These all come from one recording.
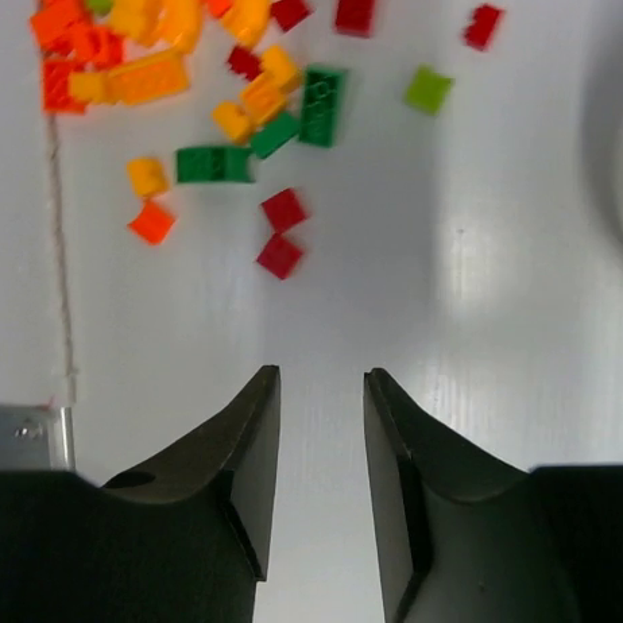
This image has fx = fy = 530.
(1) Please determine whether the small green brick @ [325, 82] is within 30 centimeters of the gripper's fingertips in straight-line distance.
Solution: Yes
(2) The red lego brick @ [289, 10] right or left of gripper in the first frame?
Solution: Left
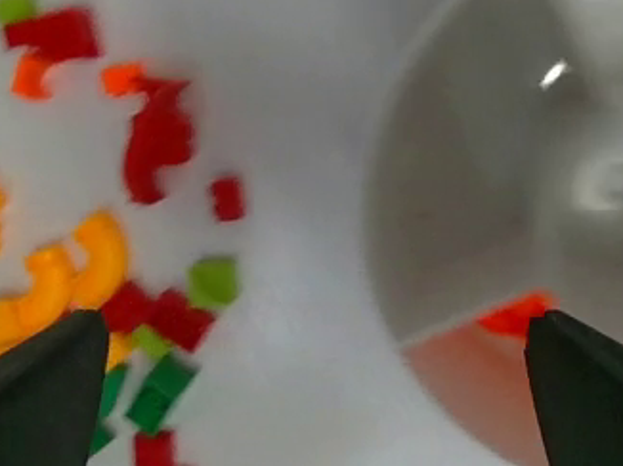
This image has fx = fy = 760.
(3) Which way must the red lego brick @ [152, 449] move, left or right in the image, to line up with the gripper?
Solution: Right
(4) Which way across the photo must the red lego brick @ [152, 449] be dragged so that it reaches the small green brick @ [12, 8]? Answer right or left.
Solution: Left
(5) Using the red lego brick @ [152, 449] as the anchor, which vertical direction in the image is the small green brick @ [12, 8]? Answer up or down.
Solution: Up
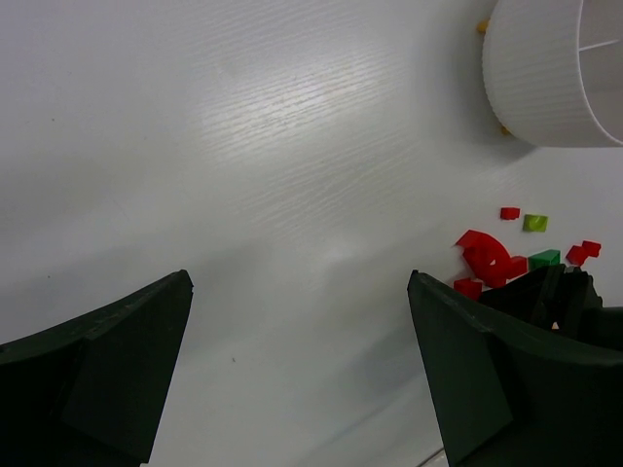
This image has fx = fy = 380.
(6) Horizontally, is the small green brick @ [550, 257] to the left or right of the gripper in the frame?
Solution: Right
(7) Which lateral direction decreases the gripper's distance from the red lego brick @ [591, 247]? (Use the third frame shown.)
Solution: Right
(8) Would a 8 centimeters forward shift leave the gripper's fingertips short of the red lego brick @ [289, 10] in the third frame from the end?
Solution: Yes
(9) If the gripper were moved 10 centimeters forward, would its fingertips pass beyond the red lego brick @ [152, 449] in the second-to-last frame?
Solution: Yes
